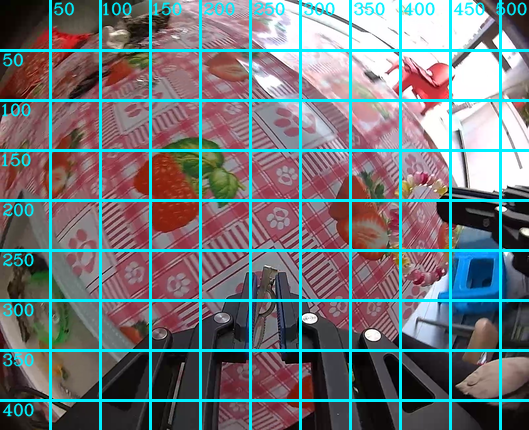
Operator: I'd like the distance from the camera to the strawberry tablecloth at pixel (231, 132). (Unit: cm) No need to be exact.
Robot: Around 16 cm.
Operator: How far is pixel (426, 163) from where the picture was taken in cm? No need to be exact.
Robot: 20 cm or so.
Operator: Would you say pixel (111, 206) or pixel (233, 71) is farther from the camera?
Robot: Pixel (233, 71), by depth.
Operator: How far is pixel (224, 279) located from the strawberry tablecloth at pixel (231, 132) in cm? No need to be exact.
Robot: Best guess: 12 cm.
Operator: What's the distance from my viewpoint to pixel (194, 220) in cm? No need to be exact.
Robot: I'd say 14 cm.
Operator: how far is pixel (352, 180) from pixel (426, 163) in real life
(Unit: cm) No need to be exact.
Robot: Roughly 15 cm in a straight line.
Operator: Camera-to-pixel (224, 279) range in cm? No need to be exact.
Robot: Looks like 13 cm.
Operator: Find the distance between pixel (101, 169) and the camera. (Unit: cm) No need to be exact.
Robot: 13 cm or so.
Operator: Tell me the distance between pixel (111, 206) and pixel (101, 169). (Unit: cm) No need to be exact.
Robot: The distance is about 4 cm.
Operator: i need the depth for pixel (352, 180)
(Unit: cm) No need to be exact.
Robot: Pixel (352, 180) sits about 17 cm away.
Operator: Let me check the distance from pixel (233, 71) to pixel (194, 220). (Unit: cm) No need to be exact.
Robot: I'd say 17 cm.
